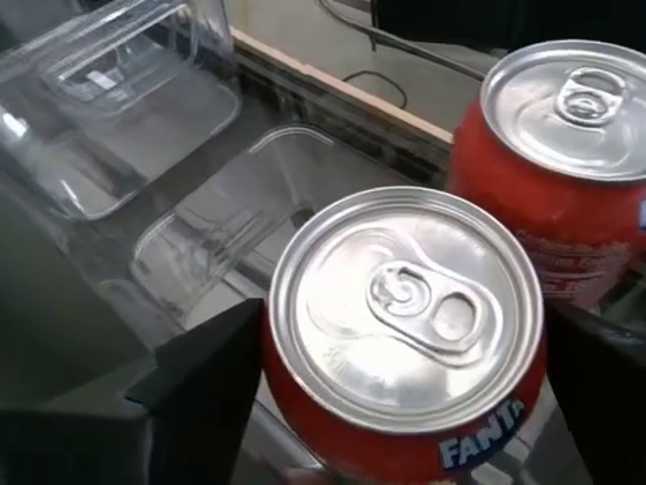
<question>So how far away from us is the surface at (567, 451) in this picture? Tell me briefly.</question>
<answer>Close to 17.5 centimetres.</answer>
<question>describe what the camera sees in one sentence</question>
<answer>A red Fanta can sits between dark gripper fingers, with another red can behind it and clear plastic containers to the left.</answer>
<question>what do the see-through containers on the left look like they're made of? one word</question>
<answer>Plastic</answer>
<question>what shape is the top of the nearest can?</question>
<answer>It's round.</answer>
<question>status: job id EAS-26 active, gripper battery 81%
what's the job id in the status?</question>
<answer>It's EAS-26</answer>
